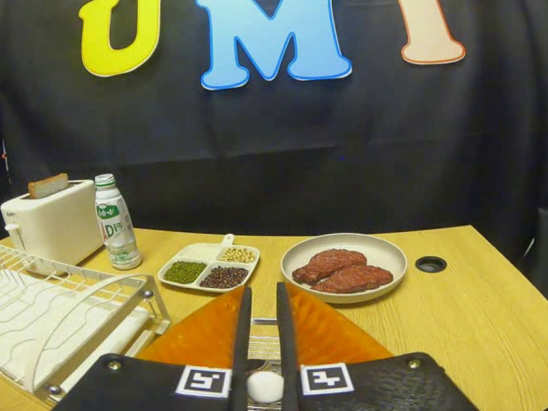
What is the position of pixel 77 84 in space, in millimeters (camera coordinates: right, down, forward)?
(-536, -357, 639)

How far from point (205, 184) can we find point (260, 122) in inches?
8.10

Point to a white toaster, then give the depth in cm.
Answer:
[53,222], 43.0 cm

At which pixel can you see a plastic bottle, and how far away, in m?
[117,222], 0.471 m

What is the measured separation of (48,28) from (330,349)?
3.553ft

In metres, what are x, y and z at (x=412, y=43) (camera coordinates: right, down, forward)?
(0.310, -0.395, 0.528)

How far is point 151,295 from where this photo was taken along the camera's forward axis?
0.32 metres

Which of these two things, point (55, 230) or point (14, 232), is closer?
point (14, 232)

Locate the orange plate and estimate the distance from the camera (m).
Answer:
(330,336), 0.100 m

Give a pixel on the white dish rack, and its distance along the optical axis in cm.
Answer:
(35, 309), 32.7 cm

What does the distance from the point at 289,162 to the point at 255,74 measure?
236mm

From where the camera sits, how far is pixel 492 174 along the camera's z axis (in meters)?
0.59

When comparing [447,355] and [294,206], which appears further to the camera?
[294,206]

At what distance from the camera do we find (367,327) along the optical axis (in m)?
0.34

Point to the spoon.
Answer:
(265, 386)

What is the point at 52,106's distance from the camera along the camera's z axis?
660 mm

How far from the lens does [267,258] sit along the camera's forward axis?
1.791 ft

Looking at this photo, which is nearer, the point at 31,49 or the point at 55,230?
the point at 55,230

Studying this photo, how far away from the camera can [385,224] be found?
0.67 metres

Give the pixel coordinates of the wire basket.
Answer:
(265, 349)

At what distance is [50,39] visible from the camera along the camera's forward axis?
59.4 centimetres

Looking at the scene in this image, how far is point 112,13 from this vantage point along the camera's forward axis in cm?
57.3

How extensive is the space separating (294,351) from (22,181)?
40.77 inches
